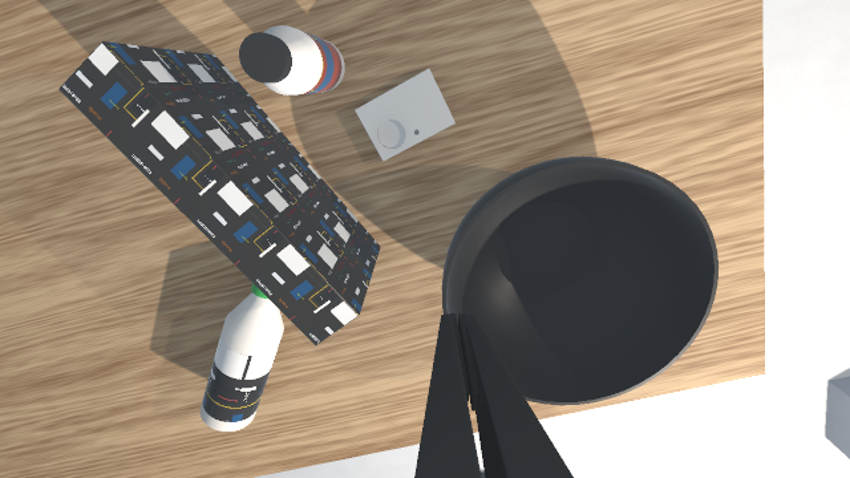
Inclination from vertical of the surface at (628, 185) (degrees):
28
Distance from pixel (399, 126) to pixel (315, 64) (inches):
4.8
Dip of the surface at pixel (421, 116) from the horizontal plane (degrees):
0
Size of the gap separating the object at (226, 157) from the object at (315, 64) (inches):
1.9
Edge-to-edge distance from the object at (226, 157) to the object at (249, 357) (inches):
2.2
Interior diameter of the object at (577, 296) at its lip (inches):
8.8
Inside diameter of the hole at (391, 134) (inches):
1.1
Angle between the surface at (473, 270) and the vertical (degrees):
44
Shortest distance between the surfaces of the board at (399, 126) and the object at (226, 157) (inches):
2.6
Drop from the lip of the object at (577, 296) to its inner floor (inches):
4.3
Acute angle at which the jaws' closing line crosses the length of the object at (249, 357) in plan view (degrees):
68
